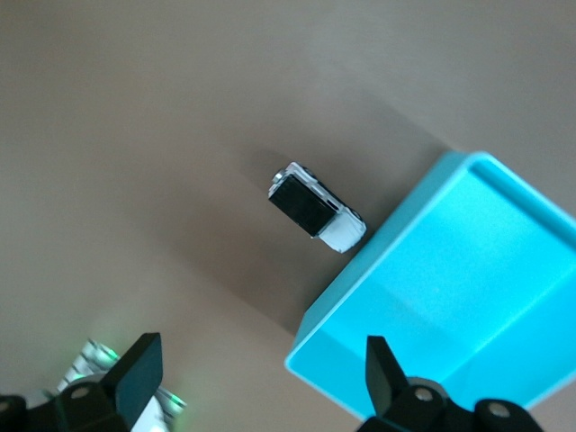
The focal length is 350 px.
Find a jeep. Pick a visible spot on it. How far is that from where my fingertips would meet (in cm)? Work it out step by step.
Where the fingertips would meet: pixel (267, 344), depth ≈ 16.4 cm
Jeep: pixel (318, 208), depth ≈ 39.9 cm
Forward = object depth − fingertip depth = 39.9 − 16.4 = 23.5 cm
Right of the fingertips ≈ 4.3 cm
Down from the fingertips ≈ -7.0 cm
Distance = √(forward² + right² + down²) = √(23.5² + 4.3² + (-7.0)²) = 24.9 cm
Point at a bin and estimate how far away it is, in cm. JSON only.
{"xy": [467, 289], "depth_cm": 45.7}
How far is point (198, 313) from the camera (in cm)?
54.0
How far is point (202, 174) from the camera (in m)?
0.468
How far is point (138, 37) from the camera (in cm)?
42.6
